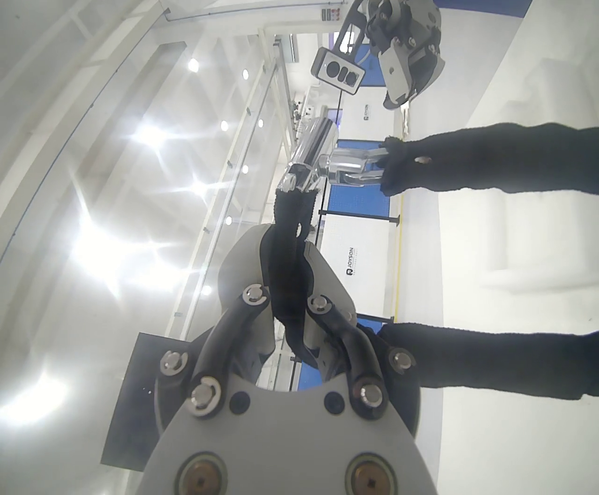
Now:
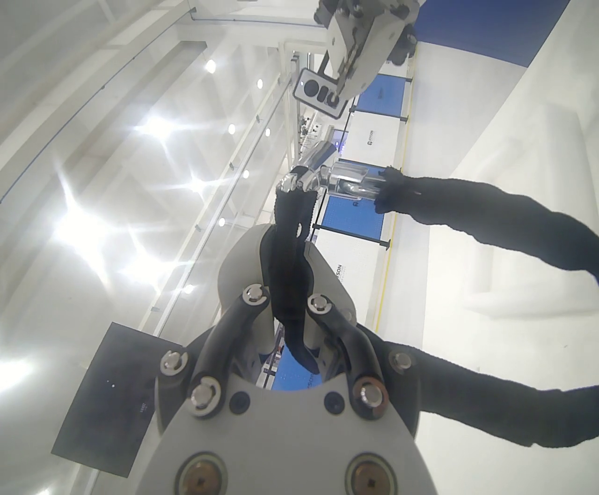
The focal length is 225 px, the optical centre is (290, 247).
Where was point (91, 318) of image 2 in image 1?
[120, 331]
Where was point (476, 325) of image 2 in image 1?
[496, 301]
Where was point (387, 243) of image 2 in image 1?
[397, 219]
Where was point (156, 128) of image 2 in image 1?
[149, 139]
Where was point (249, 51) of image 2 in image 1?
[229, 43]
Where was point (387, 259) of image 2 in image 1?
[399, 235]
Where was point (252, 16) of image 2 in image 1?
[227, 7]
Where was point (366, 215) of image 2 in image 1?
[372, 195]
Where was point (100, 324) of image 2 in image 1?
[129, 335]
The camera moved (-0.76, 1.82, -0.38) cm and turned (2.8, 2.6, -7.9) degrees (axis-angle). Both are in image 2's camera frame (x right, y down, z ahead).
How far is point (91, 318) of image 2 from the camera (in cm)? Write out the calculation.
Same point in image 1: (120, 331)
Lens distortion: too large to triangulate
Depth by eye ≈ 323.2 cm
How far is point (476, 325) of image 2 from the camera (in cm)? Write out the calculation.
Same point in image 1: (496, 301)
Lens distortion: too large to triangulate
Depth by eye ≈ 34.2 cm
